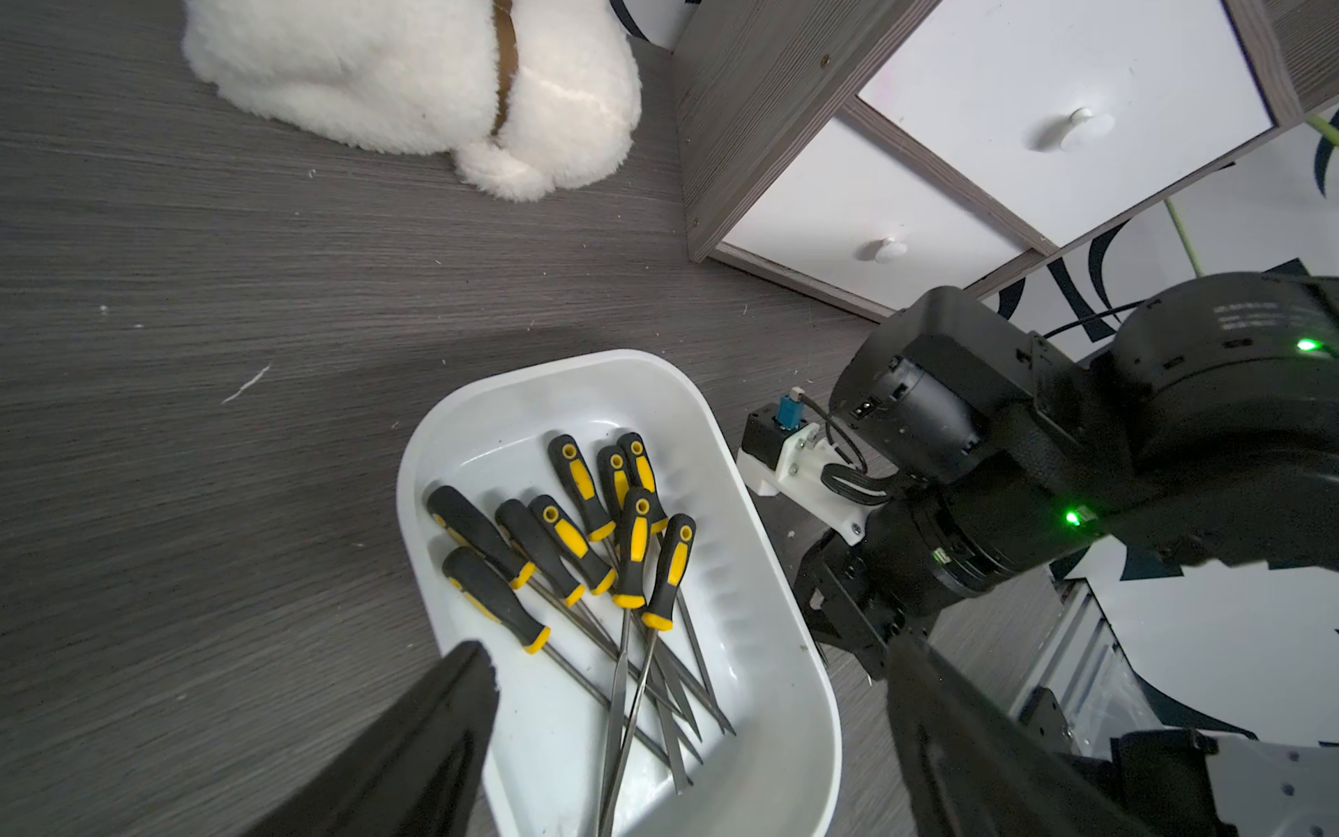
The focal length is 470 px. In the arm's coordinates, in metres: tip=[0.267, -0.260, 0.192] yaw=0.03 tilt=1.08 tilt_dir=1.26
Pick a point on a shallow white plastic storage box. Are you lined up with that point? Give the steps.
Shallow white plastic storage box: pixel (764, 782)
Spot straight below the gripper: (486, 675)
Gap right in the picture ≈ 0.146 m
Gap up in the picture ≈ -0.046 m
Picture right, in the arm's axes = (cos(yaw), sin(yaw)) = (cos(0.03), sin(0.03)) = (1.000, 0.030)
Picture up, in the arm's axes = (-sin(yaw), cos(yaw)) = (-0.030, 1.000)
Move = gap right × picture right + gap up × picture up = 0.146 × (1.000, 0.030) + (-0.046) × (-0.030, 1.000) = (0.147, -0.042) m
Target = tip + move = (0.267, -0.260) + (0.147, -0.042) = (0.414, -0.302) m
Distance to move = √(0.147² + (-0.042)²) = 0.153 m
Lined up (within 0.02 m)? 0.153 ≥ 0.02, so no
